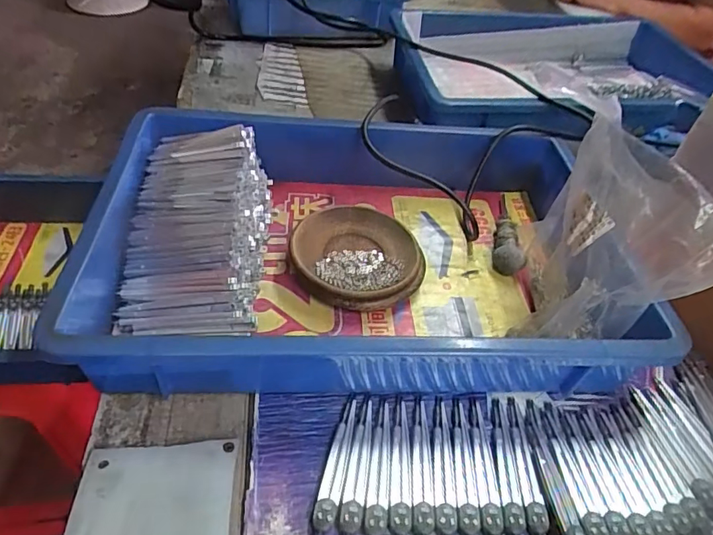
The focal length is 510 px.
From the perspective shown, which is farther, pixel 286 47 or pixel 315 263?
pixel 286 47

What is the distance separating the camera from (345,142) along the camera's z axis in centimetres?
52.5

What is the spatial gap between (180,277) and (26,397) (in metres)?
0.321

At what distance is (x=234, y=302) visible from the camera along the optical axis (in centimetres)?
38.6

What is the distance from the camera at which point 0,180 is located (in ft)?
2.164

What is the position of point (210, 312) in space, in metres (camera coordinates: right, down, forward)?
(-0.110, 0.034, 0.384)

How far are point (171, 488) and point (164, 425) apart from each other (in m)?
0.048

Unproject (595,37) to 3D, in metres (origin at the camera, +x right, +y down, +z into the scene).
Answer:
(0.371, -0.357, 0.789)

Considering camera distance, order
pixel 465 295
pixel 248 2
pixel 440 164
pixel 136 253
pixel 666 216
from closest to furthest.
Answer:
1. pixel 666 216
2. pixel 136 253
3. pixel 465 295
4. pixel 440 164
5. pixel 248 2

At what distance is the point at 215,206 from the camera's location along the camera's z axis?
412 millimetres

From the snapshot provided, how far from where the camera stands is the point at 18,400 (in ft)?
1.848

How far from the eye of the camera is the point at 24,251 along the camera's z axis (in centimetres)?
66.4

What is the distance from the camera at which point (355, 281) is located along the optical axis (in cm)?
43.0

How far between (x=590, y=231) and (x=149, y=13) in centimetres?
218.8

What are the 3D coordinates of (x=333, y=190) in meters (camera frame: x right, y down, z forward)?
(-0.024, -0.083, 0.549)

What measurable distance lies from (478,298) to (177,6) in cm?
199.7

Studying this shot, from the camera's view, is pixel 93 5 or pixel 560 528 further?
pixel 93 5

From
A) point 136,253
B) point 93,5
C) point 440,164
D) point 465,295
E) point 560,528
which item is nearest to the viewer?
point 560,528

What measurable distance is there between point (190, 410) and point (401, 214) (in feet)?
0.928

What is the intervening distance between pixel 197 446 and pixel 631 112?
0.593m

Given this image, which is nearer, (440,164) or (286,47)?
(440,164)

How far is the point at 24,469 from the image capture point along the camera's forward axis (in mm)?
955

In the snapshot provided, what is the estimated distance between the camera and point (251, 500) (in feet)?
1.062
